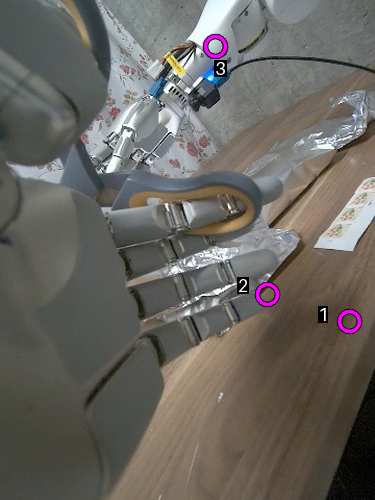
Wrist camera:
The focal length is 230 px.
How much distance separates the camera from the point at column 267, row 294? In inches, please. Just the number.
9.1
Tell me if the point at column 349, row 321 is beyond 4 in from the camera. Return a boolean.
true
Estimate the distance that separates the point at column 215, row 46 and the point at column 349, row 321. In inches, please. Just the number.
14.0
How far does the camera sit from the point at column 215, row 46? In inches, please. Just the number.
11.5
